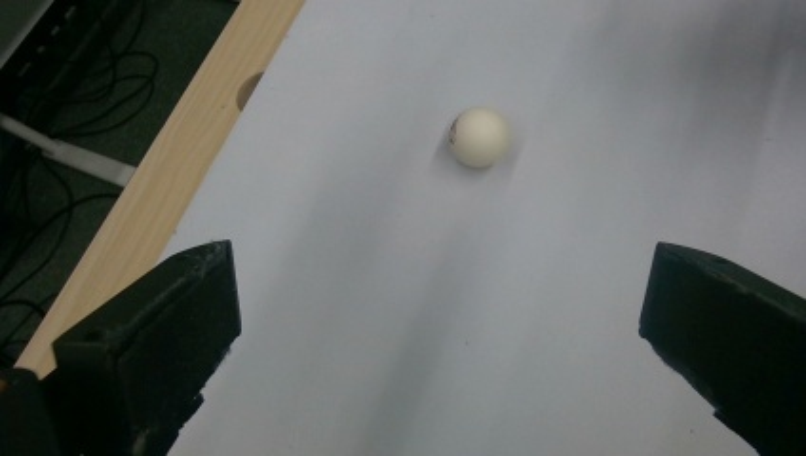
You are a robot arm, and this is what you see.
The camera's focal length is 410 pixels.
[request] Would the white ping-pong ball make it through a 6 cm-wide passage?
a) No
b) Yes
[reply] b) Yes
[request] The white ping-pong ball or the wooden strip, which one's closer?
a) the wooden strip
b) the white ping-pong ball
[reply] b) the white ping-pong ball
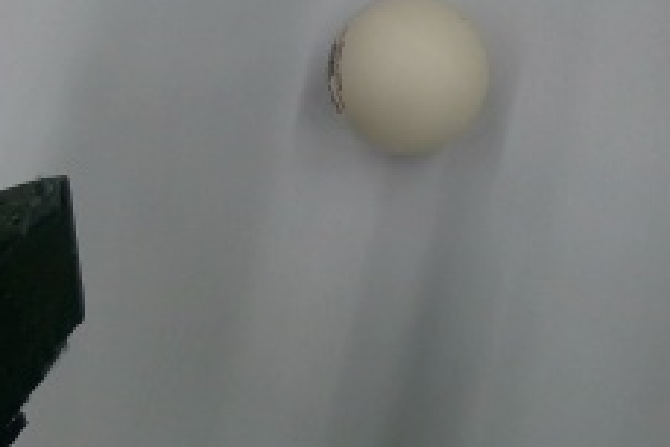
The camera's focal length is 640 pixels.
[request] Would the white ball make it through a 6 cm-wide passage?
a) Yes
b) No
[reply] a) Yes
